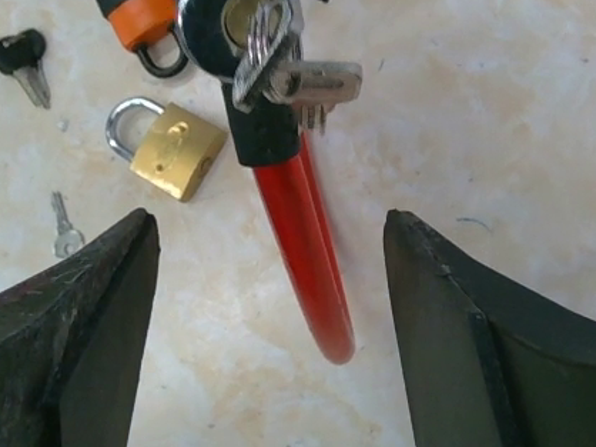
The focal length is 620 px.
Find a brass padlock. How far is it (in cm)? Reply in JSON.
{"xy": [180, 146], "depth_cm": 35.8}
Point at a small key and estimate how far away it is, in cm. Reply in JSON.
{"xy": [17, 47], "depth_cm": 40.3}
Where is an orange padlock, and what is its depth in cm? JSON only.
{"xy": [139, 7], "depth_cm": 38.5}
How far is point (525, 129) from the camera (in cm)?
33.4
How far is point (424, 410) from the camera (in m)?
0.110
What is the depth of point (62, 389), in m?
0.081
